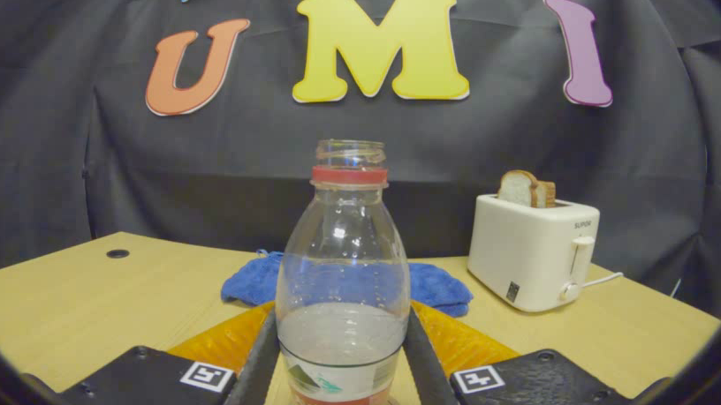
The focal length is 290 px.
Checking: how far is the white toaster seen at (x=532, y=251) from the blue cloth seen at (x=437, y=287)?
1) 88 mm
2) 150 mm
2) 150 mm
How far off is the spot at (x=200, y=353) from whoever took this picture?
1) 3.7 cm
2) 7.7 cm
2) 7.7 cm
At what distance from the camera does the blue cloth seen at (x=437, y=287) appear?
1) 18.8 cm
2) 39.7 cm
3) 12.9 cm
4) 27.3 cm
2) 39.7 cm
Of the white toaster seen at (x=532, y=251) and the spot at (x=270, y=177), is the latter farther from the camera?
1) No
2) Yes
2) Yes
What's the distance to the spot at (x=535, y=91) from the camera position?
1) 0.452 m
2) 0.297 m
1) 0.452 m
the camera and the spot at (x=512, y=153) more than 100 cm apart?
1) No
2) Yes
1) No
